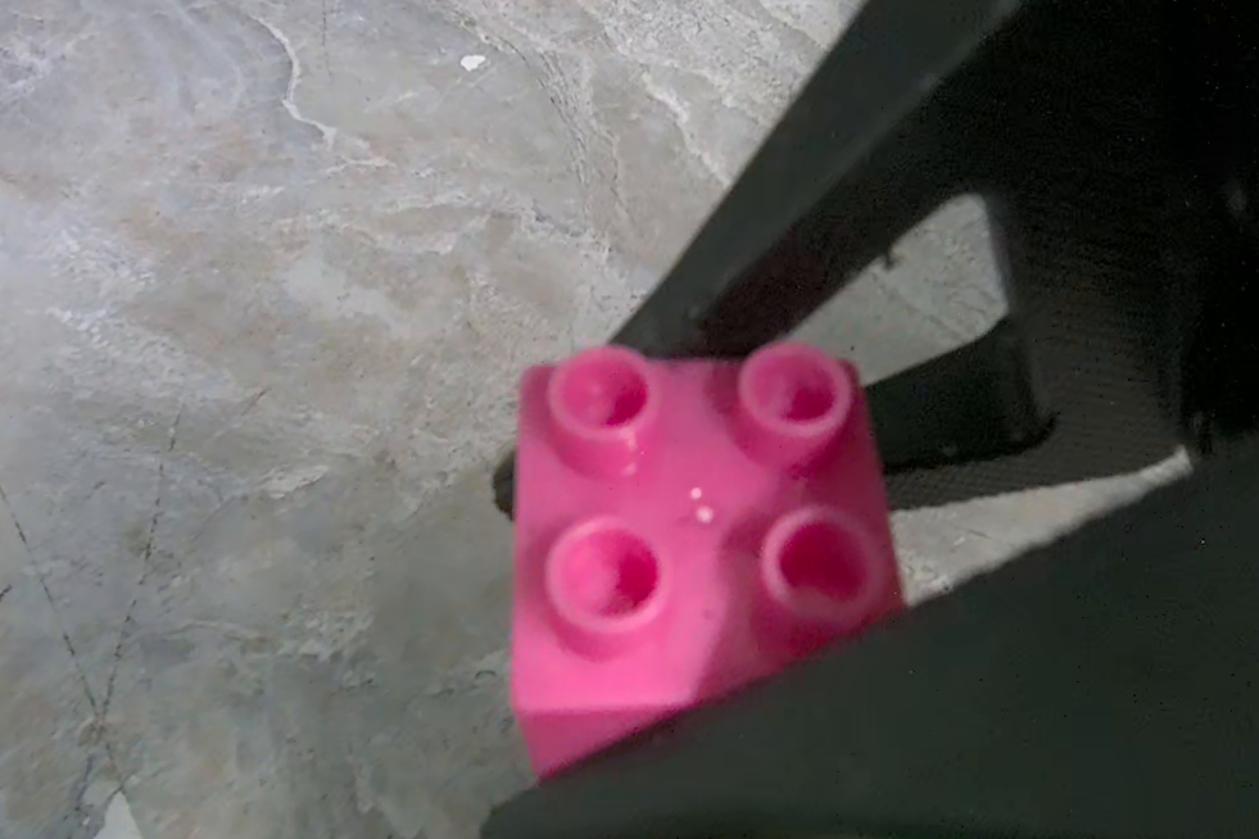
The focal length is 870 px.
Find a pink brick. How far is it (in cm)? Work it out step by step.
Location: (706, 556)
Edges: (515, 572), (886, 507)
Size in pixels = √((886 - 515)² + (572 - 507)²) = 377 px
Actual size ≈ 3.0 cm
Distance = focal length × actual size / size in pixels = 870 × 3.0 / 377 = 6.9 cm
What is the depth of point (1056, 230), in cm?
7.5
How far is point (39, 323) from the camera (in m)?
0.228
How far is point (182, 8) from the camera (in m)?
0.295
